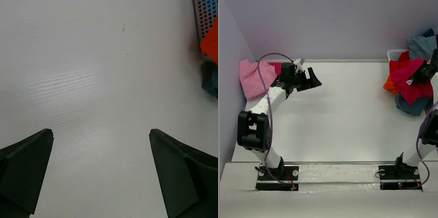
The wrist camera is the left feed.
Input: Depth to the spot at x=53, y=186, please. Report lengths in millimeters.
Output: 283 mm.
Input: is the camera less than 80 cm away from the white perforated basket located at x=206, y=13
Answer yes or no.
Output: Yes.
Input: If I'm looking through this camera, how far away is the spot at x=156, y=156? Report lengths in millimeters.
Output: 131 mm.
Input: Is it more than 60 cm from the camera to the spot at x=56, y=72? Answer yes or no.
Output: No.
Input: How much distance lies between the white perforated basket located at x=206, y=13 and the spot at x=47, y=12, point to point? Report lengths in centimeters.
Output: 43.6 cm.
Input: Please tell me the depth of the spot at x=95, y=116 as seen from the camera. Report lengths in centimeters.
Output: 32.9 cm.
